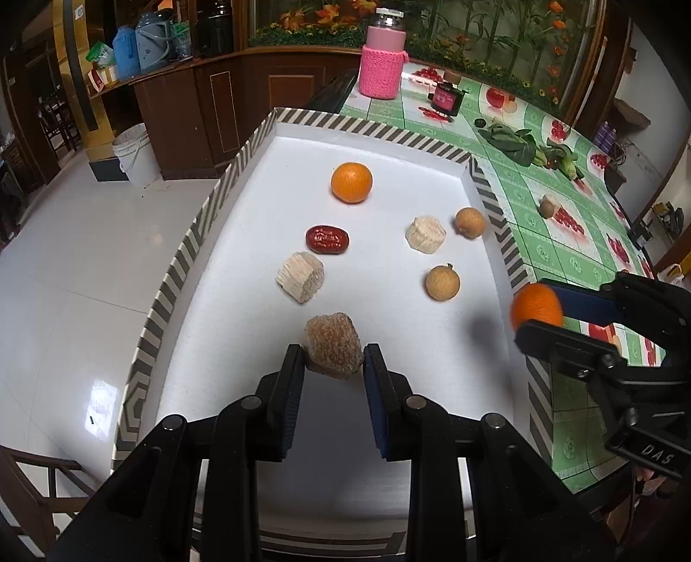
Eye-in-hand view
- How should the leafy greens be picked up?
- Grip them gently by the thicker stems so the leaves don't tear.
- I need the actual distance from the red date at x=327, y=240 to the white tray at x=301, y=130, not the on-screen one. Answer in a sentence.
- The segment joining the red date at x=327, y=240 and the white tray at x=301, y=130 has a length of 0.159 m.
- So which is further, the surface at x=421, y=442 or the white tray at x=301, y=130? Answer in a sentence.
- Depth comparison of the surface at x=421, y=442 and the white tray at x=301, y=130: the farther is the white tray at x=301, y=130.
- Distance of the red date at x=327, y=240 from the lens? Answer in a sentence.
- The camera sees the red date at x=327, y=240 at a depth of 0.174 m.
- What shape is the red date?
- It is an elongated oval with a wrinkled surface.
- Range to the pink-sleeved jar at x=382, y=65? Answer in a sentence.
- Looking through the camera, the pink-sleeved jar at x=382, y=65 is about 0.342 m away.
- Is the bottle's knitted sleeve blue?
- No, the bottle's sleeve is pink.
